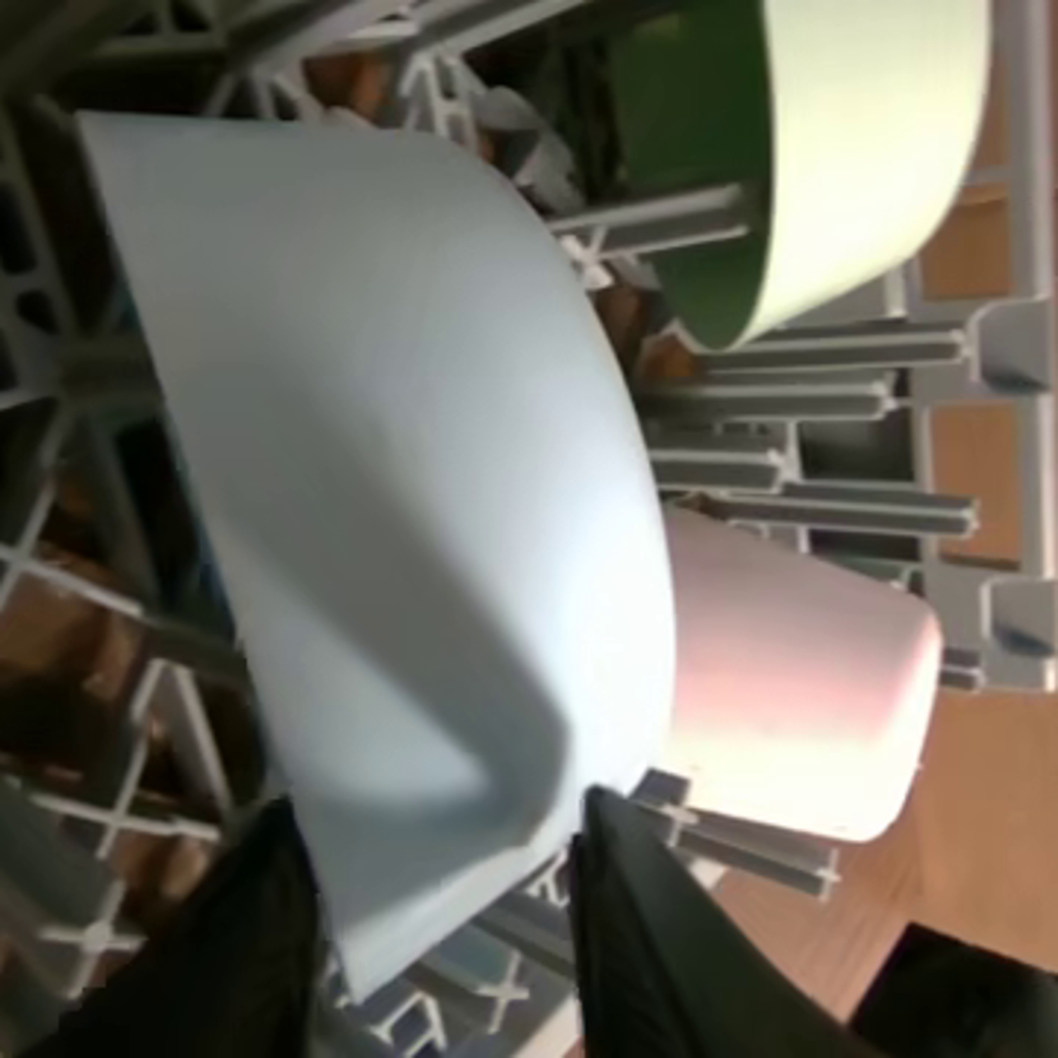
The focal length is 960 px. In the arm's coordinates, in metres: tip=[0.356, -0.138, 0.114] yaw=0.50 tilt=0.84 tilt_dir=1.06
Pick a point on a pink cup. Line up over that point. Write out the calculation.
Pink cup: pixel (803, 692)
Where the gripper would land: (424, 874)
Gap right in the picture ≈ 0.141 m
Gap up in the picture ≈ -0.005 m (measured in the arm's xy plane; from this camera angle, the point appears above the landing spot)
Picture right, in the arm's axes = (cos(yaw), sin(yaw)) = (cos(0.50), sin(0.50)) = (0.878, 0.479)
Picture up, in the arm's axes = (-sin(yaw), cos(yaw)) = (-0.479, 0.878)
Move = gap right × picture right + gap up × picture up = 0.141 × (0.878, 0.479) + (-0.005) × (-0.479, 0.878) = (0.126, 0.063) m
Goal = tip + move = (0.356, -0.138) + (0.126, 0.063) = (0.482, -0.075) m
Length of the move = √(0.126² + 0.063²) = 0.141 m
Already lined up (within 0.02 m)? 0.141 ≥ 0.02, so no
